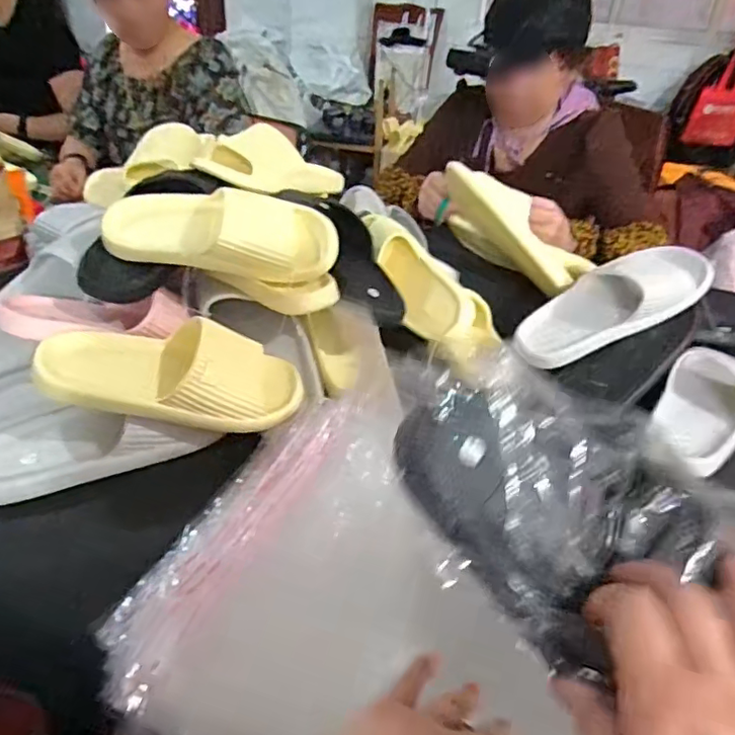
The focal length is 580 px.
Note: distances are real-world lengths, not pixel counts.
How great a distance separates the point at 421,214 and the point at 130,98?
34.70 inches

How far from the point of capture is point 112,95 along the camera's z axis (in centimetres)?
144.1

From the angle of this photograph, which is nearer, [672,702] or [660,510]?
[672,702]

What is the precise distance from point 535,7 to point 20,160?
1340 millimetres

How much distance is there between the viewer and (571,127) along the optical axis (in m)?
1.058

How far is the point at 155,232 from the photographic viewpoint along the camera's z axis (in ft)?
2.134

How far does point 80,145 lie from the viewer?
1.477 meters

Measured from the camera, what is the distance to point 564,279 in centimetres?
79.5

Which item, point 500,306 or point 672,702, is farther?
point 500,306

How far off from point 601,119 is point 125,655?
1.066m

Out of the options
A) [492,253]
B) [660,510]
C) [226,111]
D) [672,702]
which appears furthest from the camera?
[226,111]

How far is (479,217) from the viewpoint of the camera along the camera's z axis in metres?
0.873

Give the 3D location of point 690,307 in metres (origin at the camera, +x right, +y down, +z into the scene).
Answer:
(0.399, -0.074, 0.712)

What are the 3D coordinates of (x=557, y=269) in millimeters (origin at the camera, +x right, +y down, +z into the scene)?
(262, -135, 797)

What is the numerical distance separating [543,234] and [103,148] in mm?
1182

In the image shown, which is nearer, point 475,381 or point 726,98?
point 475,381

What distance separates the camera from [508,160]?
3.707ft

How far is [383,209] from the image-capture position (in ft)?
3.009

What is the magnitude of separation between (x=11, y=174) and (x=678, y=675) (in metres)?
1.114

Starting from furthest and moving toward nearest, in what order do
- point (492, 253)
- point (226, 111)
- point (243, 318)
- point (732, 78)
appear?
point (732, 78)
point (226, 111)
point (492, 253)
point (243, 318)

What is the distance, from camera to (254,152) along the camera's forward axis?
0.778 m

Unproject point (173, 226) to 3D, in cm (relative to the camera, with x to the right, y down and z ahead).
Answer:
(-22.0, -16.0, 65.4)

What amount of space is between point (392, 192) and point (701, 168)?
6.327 feet
